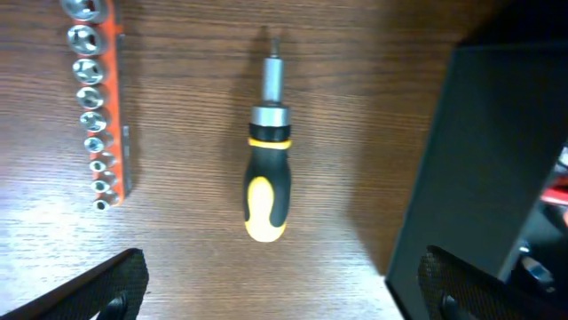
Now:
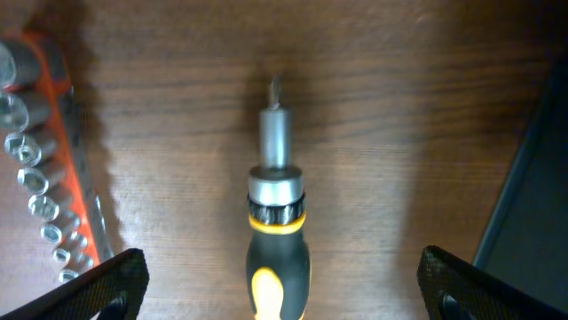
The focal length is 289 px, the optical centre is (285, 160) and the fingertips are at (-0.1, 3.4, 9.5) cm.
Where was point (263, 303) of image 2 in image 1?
[256, 207]
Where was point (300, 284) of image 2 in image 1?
[285, 194]
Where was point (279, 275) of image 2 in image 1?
[271, 181]
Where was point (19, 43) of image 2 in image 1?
out of view
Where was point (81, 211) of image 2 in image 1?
[116, 132]
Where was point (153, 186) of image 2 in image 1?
[173, 119]
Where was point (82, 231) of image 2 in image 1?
[114, 150]
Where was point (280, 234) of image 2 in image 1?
[273, 148]
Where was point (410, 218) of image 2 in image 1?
[364, 155]
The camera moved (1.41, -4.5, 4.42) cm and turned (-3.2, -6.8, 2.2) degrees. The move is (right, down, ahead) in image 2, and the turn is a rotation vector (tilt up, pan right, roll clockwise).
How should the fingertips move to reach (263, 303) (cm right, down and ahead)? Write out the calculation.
In image 1: (256, 207)
Lens distortion: small
Without the rotation = (256, 207) rotated by (3.2, 6.8, -2.2) degrees = (292, 191)
Parallax in y = 191 - 303 = -112 px
Pixels from centre = 191 - 160 = 31 px
Depth = (focal length * move down - pixels from centre * move ahead) / parallax = (289 * (-4.5) - 31 * 4.42) / (-112) = (-1300.5 - 137.02) / (-112) = -1437.52 / (-112) = 12.8 cm
Right of the camera = (x - centre x) * depth / focal length = (263 - 285) * 12.8 / 289 = -1.0 cm
Down from the camera = (y - centre y) * depth / focal length = (303 - 160) * 12.8 / 289 = 6.3 cm
Offset = (right, down, depth) - fingertips = (-1.0, 6.3, 12.8) - (-0.1, 3.4, 9.5) = (-0.9, 2.9, 3.3) cm
Would closing now pinch that exact spot? no
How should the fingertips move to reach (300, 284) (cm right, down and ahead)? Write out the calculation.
In image 1: (285, 194)
Lens distortion: small
Without the rotation = (285, 194) rotated by (3.2, 6.8, -2.2) degrees = (320, 177)
Parallax in y = 177 - 284 = -107 px
Pixels from centre = 177 - 160 = 17 px
Depth = (focal length * move down - pixels from centre * move ahead) / parallax = (289 * (-4.5) - 17 * 4.42) / (-107) = (-1300.5 - 75.14) / (-107) = -1375.64 / (-107) = 12.9 cm
Right of the camera = (x - centre x) * depth / focal length = (300 - 285) * 12.9 / 289 = 0.7 cm
Down from the camera = (y - centre y) * depth / focal length = (284 - 160) * 12.9 / 289 = 5.5 cm
Offset = (right, down, depth) - fingertips = (0.7, 5.5, 12.9) - (-0.1, 3.4, 9.5) = (0.8, 2.1, 3.4) cm
Would closing now pinch that exact spot? no
